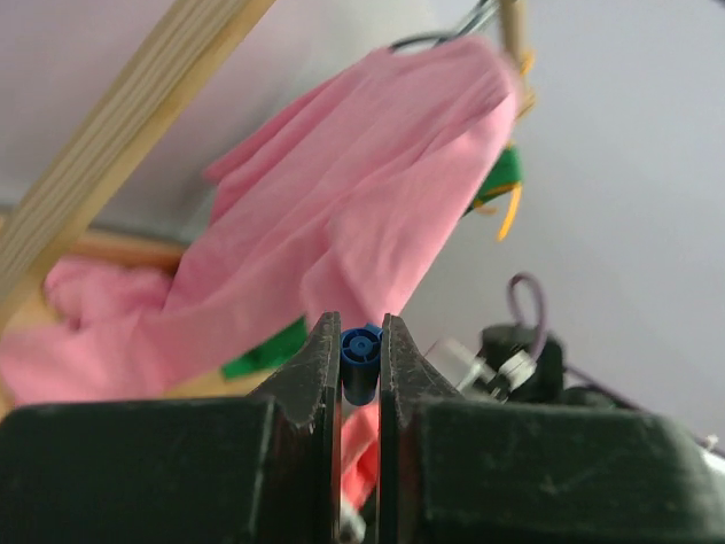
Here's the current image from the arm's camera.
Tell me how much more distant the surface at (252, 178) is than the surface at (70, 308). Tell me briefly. 16 cm farther.
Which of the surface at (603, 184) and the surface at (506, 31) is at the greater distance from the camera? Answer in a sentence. It would be the surface at (603, 184).
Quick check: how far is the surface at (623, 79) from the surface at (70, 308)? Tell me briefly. Approximately 85 cm.
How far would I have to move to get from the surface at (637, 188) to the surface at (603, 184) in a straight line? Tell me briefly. Straight line: 5 cm.
